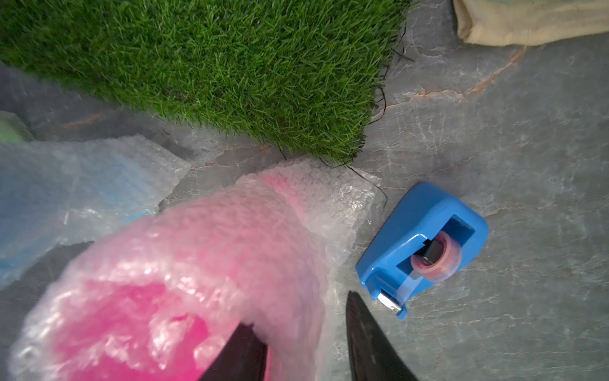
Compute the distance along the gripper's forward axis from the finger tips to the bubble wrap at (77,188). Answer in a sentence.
The approach-axis offset between the TCP and the bubble wrap at (77,188) is 8.3 cm.
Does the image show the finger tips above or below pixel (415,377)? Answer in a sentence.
The finger tips appear above pixel (415,377) in the image.
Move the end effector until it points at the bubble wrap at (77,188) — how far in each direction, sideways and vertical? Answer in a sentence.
The sideways and vertical offset from the gripper's axis to the bubble wrap at (77,188) is 17.9 cm to the left and 1.2 cm up.
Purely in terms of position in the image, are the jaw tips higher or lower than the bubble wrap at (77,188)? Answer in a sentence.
In the image, the jaw tips appear lower than the bubble wrap at (77,188).
